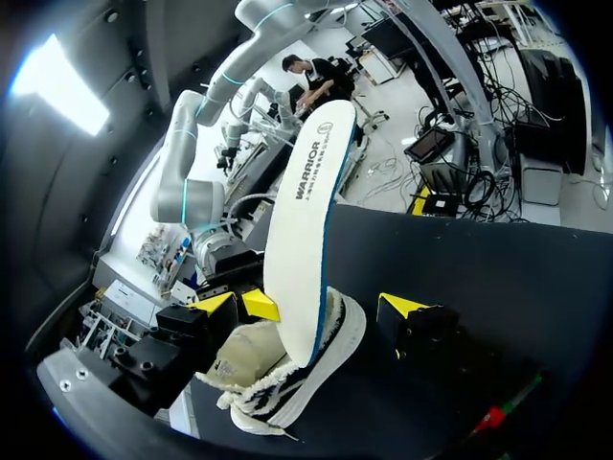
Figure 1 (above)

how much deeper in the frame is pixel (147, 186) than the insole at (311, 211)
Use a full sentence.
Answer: With the insole at (311, 211) set to zero depth, pixel (147, 186) sits at 130.0 inches.
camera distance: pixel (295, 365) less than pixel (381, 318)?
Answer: no
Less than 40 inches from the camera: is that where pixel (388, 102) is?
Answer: no
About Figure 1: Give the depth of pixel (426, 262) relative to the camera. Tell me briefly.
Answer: The distance between the lens and pixel (426, 262) is 7.7 inches.
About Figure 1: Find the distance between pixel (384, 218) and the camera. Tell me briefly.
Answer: Measured from the camera, pixel (384, 218) is 11.1 inches away.
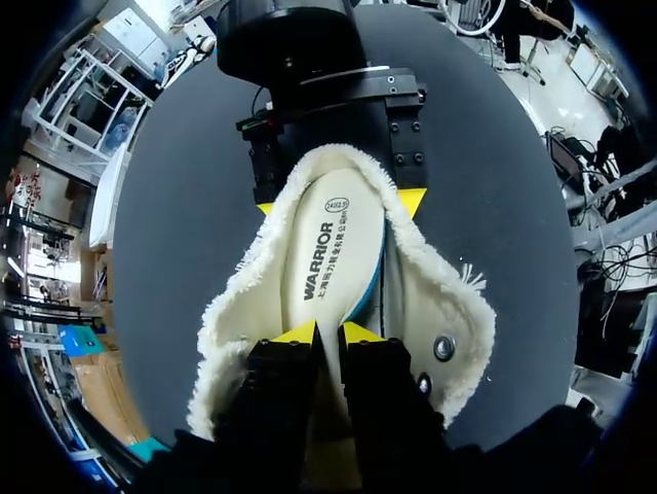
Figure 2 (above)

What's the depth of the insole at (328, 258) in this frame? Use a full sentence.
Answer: From the viewpoint of this photo, the insole at (328, 258) is 4.6 inches away.
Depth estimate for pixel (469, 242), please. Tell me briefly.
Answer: Pixel (469, 242) has a depth from the camera of 5.6 inches.
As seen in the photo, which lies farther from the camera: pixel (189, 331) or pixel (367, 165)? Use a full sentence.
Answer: Out of pixel (189, 331) and pixel (367, 165), the one further from the camera is pixel (189, 331).
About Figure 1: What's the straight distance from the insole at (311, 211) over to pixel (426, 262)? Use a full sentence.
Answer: Measured point to point, the insole at (311, 211) and pixel (426, 262) are 5.8 inches apart.
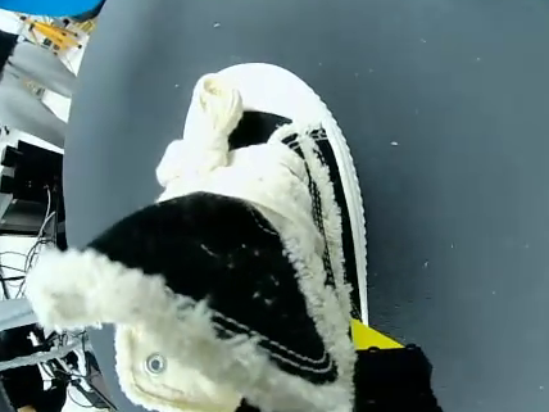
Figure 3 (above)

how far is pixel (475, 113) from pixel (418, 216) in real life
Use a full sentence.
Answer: In the real scene, pixel (418, 216) and pixel (475, 113) are separated by 3.6 inches, point to point.
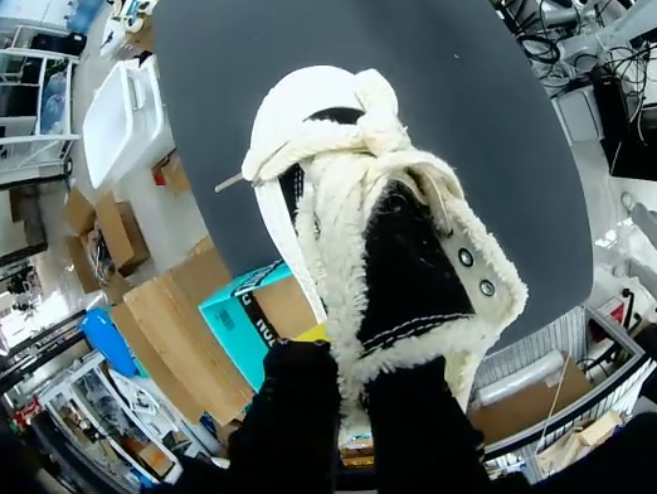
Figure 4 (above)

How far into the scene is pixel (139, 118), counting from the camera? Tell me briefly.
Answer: In camera coordinates, pixel (139, 118) has a depth of 23.3 inches.
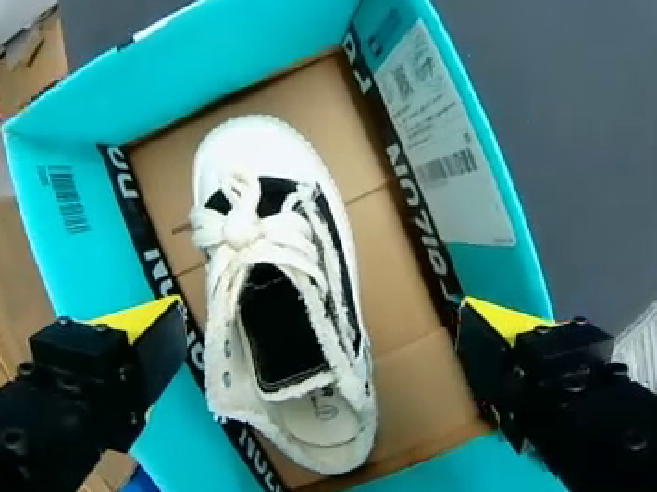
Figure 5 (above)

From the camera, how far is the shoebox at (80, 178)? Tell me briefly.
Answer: The shoebox at (80, 178) is at a depth of 7.9 inches.
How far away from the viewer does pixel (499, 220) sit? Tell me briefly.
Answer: The picture puts pixel (499, 220) at a depth of 6.7 inches.
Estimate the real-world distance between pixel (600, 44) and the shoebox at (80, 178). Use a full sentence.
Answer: As the crow flies, pixel (600, 44) to the shoebox at (80, 178) is 18.0 inches.
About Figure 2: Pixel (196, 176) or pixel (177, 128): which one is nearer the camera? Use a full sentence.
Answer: Of pixel (196, 176) and pixel (177, 128), the camera is closer to pixel (196, 176).
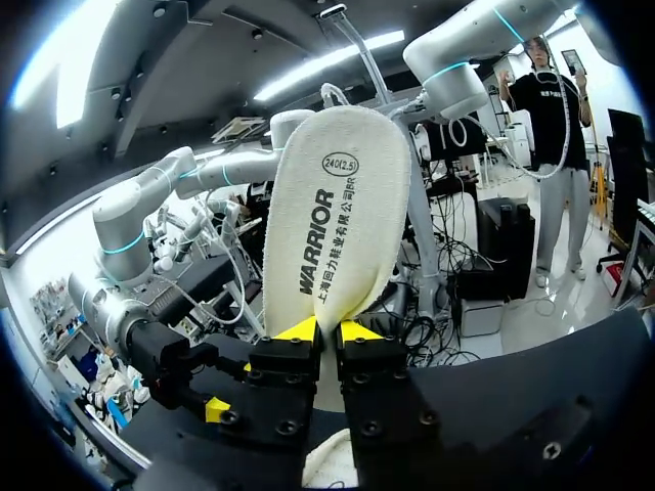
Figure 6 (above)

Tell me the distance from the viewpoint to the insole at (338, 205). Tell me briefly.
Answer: The depth of the insole at (338, 205) is 4.1 inches.
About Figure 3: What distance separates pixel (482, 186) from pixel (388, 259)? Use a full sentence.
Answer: The actual distance between pixel (482, 186) and pixel (388, 259) is close to 3.3 inches.
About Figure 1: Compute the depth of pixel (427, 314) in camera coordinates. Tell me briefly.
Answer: The camera sees pixel (427, 314) at a depth of 2.5 inches.
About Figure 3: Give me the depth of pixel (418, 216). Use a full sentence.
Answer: From where the picture was taken, pixel (418, 216) is about 5.9 inches away.
